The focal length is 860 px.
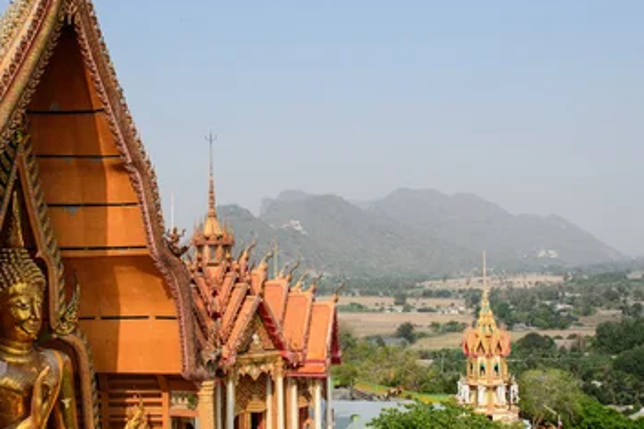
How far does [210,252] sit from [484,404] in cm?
926

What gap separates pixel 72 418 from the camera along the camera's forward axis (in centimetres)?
1209

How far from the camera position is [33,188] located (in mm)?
11692

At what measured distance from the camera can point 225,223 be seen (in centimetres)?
2486

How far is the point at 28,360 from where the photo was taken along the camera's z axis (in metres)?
11.3

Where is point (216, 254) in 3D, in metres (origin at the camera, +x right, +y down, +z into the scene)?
(-2.96, 1.13, 23.96)

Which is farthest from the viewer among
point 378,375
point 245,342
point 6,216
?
point 378,375

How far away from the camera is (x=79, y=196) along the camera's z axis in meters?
12.9

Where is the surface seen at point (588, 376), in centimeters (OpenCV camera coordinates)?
(1767, 1078, 5690)

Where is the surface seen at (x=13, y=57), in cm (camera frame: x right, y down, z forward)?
(-392, -199, 1088)

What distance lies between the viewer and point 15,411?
36.1 ft

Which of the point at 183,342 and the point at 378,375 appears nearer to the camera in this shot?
the point at 183,342

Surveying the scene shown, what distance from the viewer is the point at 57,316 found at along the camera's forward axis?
12.1 m

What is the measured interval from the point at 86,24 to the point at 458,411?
10.7 m

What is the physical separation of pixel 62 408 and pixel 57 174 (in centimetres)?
344

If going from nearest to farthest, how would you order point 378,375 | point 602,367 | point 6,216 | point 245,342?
point 6,216, point 245,342, point 378,375, point 602,367

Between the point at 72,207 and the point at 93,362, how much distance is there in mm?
2470

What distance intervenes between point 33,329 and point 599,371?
53596 millimetres

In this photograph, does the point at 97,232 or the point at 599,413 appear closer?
the point at 97,232

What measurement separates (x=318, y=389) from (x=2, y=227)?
14.0 metres

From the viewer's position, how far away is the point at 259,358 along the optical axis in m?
21.9

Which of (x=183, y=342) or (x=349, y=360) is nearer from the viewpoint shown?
(x=183, y=342)

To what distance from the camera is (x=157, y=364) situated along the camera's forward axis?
13.6m
